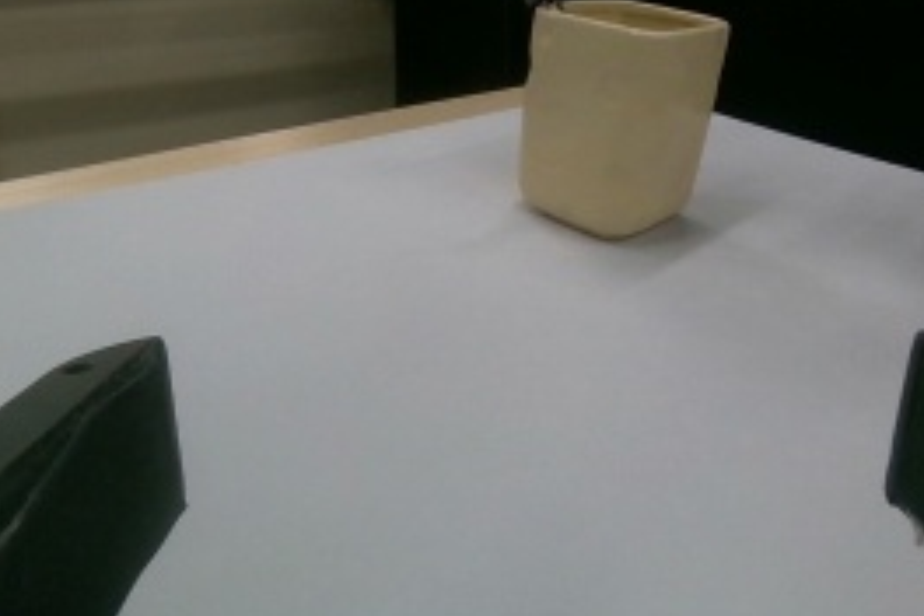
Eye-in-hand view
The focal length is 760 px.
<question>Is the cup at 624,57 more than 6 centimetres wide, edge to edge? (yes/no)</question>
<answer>Yes.</answer>
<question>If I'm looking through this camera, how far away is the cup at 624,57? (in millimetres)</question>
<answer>356 millimetres.</answer>
